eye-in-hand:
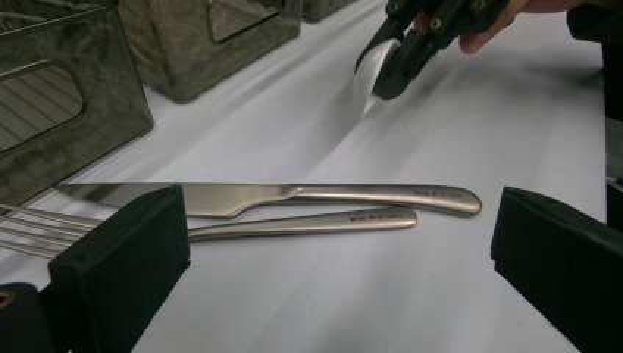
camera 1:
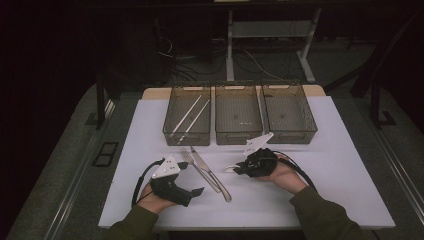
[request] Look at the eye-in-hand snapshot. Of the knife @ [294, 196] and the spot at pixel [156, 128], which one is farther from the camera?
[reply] The spot at pixel [156, 128] is further.
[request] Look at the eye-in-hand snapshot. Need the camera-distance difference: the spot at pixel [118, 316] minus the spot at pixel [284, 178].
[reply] Roughly -0.129 metres.
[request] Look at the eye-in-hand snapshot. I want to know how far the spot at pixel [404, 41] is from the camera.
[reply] Approximately 0.181 metres.
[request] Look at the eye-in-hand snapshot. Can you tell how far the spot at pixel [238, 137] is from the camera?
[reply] The depth is 0.210 metres.
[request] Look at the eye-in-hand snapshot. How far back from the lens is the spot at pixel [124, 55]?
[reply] Looks like 0.167 metres.
